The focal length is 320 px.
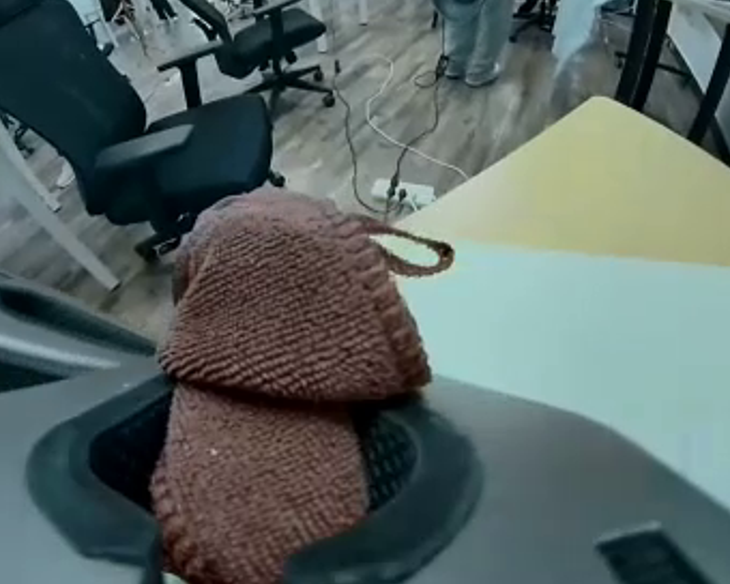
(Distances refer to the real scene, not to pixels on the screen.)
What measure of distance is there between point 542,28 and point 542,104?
121.7 centimetres

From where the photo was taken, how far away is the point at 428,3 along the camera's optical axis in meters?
2.409

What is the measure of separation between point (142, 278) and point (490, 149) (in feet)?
5.080

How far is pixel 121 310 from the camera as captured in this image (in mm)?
1012

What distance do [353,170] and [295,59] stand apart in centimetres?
82.6

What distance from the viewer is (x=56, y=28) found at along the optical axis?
41.9cm

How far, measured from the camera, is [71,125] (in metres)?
0.504

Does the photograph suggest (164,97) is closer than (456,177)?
No

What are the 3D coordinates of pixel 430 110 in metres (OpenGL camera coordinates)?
(0.374, 0.872, -1.498)

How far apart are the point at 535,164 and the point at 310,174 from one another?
1.170 m

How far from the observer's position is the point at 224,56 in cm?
117.8

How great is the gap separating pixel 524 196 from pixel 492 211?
0.035 m

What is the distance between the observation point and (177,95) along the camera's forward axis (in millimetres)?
1843

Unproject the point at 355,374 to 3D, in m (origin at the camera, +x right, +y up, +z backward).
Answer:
(-0.002, -0.017, -0.072)

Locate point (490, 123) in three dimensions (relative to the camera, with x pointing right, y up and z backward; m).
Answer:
(0.638, 0.745, -1.429)

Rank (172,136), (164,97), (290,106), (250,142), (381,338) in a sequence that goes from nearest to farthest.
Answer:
(381,338)
(172,136)
(250,142)
(290,106)
(164,97)

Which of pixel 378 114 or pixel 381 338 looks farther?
pixel 378 114

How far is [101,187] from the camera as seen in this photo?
0.602 m

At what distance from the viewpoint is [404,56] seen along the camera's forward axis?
182.4 centimetres

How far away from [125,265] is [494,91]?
79.92 inches

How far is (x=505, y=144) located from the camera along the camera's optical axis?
135.5 centimetres

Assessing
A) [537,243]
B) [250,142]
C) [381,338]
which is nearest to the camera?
[381,338]

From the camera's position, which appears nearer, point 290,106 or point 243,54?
point 243,54
